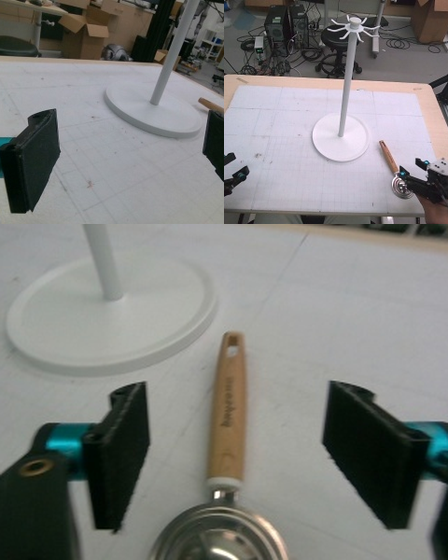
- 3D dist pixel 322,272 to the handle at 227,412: 24.3 centimeters
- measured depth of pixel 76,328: 26.6 centimeters
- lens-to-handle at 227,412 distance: 19.3 centimeters
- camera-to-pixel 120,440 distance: 7.6 centimeters
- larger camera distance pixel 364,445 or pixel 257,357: Pixel 257,357
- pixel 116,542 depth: 16.1 centimeters
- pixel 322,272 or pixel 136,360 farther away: Pixel 322,272
